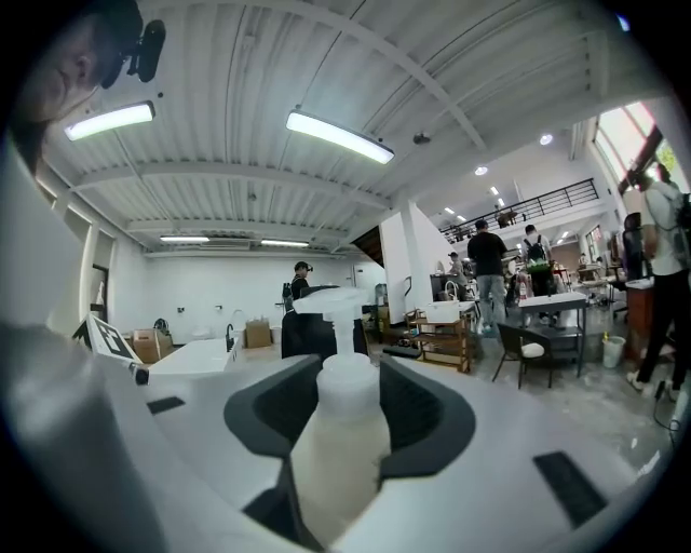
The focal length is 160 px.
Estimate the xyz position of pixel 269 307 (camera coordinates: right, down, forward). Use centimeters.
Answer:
(-243.2, 90.3, 468.2)

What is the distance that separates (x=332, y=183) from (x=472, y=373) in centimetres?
334.2

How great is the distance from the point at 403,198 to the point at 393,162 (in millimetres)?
788

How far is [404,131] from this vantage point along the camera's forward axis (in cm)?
153.8

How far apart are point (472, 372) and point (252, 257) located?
5684 millimetres

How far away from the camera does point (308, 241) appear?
4.395 metres

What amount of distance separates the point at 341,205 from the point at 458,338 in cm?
285.9

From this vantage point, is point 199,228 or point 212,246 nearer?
point 199,228

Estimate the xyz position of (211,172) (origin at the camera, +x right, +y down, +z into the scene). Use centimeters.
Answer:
(-179.9, -138.3, 153.1)

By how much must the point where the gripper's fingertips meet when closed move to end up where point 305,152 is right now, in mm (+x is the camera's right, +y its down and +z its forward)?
(-565, -1692, 1688)

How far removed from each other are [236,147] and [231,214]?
178.3cm

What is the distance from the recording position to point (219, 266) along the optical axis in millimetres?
4073

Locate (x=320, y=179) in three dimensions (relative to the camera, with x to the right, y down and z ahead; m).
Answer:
(-0.456, -1.568, 2.360)

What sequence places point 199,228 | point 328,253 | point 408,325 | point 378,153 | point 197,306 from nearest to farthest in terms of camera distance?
point 378,153
point 408,325
point 199,228
point 197,306
point 328,253

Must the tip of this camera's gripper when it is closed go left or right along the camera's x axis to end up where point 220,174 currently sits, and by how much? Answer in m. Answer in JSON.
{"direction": "left", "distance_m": 1.682}

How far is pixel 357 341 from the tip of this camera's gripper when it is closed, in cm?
103.3

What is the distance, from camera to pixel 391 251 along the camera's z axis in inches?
140.98

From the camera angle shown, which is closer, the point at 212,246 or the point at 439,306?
the point at 439,306

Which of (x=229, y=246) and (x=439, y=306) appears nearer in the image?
(x=439, y=306)

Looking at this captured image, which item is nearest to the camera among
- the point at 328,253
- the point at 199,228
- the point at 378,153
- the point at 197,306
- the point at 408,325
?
the point at 378,153

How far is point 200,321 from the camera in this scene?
11.818 ft

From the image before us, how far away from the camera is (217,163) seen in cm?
156.2

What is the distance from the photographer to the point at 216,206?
2474 millimetres

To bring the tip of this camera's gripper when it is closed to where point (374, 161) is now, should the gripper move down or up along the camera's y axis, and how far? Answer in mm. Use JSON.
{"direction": "up", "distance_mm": 1751}

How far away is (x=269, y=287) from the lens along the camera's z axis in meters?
4.761

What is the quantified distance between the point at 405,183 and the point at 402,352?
111.78 inches

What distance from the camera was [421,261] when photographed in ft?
8.402
